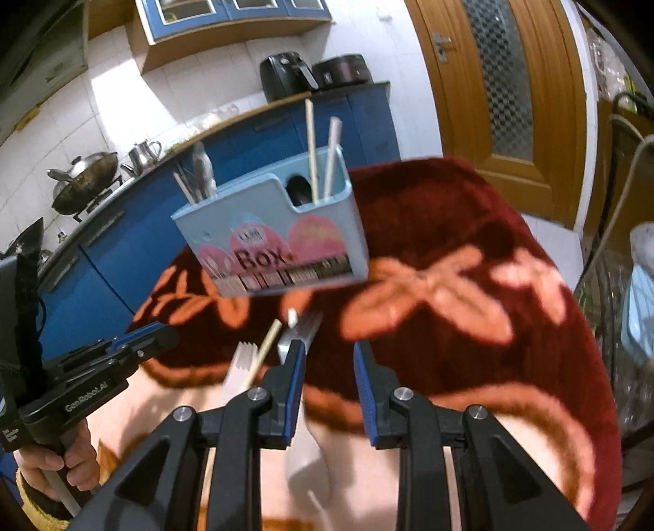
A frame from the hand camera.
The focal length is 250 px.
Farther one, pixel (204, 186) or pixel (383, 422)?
pixel (204, 186)
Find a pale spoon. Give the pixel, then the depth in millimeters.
(307, 461), 130 mm
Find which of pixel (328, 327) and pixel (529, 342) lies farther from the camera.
pixel (328, 327)
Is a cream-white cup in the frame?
no
